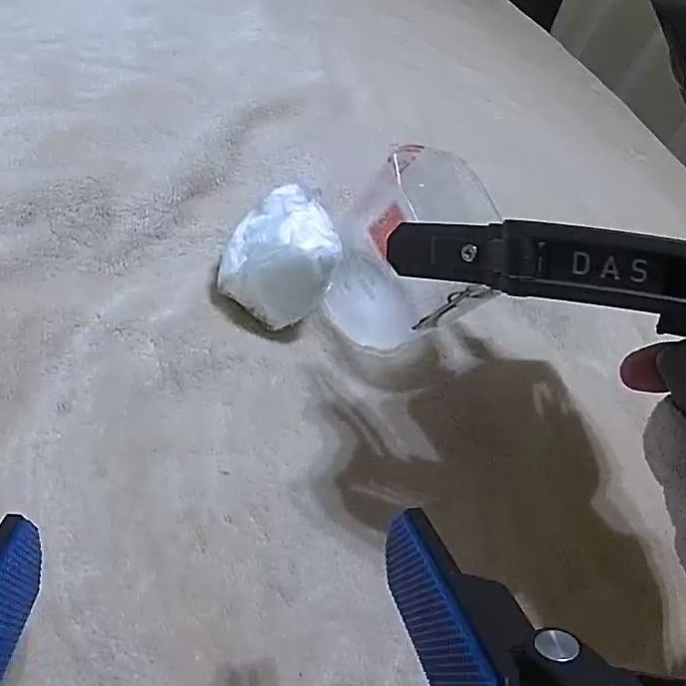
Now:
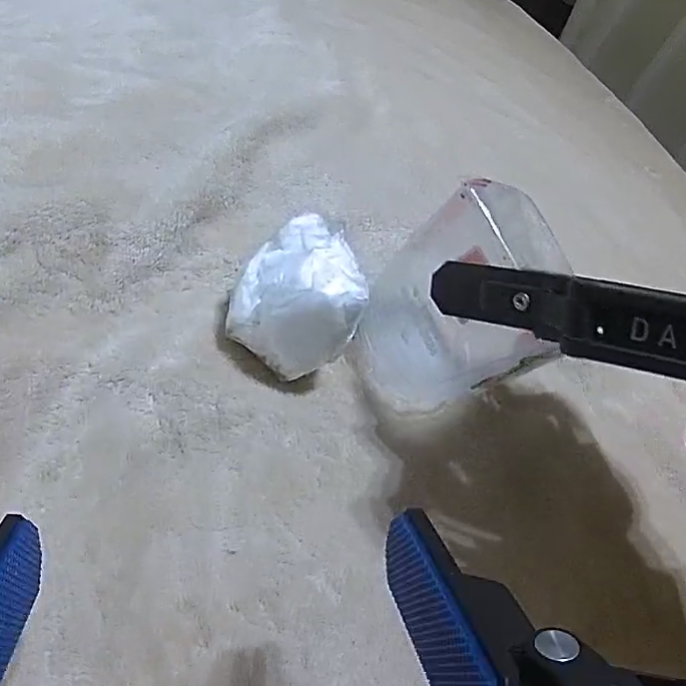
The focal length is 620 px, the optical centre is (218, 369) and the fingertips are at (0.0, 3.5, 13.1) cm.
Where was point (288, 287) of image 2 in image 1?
[270, 245]
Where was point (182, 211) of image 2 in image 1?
[177, 187]
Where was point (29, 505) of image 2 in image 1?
[46, 431]
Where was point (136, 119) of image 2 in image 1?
[134, 109]
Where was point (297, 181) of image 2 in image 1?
[282, 161]
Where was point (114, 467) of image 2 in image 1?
[120, 401]
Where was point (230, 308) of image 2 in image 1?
[221, 268]
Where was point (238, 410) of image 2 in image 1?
[230, 354]
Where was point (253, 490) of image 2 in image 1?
[244, 421]
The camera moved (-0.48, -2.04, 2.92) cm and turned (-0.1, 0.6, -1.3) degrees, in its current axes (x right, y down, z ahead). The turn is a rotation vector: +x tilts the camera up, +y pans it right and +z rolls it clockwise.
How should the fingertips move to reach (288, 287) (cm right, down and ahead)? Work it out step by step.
In image 1: (270, 245)
Lens distortion: small
Without the rotation = (270, 245) rotated by (0.1, -0.6, 1.3) degrees = (266, 245)
Shift in y = 245 − 287 = -42 px
Pixels from centre = 245 − 369 = -124 px
Depth = (focal length × move down − pixels from centre × move ahead) ÷ shift = (620 × (-2.04) − (-124) × 2.92) ÷ (-42) = (-1264.8 − (-362.08)) ÷ (-42) = -902.72 ÷ (-42) = 21.5 cm
Right of the camera = (x − centre x) × depth ÷ focal length = (288 − 218) × 21.5 ÷ 620 = 2.4 cm
Down from the camera = (y − centre y) × depth ÷ focal length = (287 − 369) × 21.5 ÷ 620 = -2.8 cm
Offset = (right, down, depth) − fingertips = (2.4, -2.8, 21.5) − (0.0, 3.5, 13.1) = (2.4, -6.3, 8.4) cm
Between the fingers? no
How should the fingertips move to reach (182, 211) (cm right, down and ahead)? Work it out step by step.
In image 1: (177, 187)
Lens distortion: too large to triangulate
Depth by eye ≈ 25.2 cm
Right of the camera ≈ -1.5 cm
Down from the camera ≈ -6.6 cm
Offset = (right, down, depth) − fingertips = (-1.5, -6.6, 25.2) − (0.0, 3.5, 13.1) = (-1.5, -10.1, 12.1) cm
Between the fingers? no
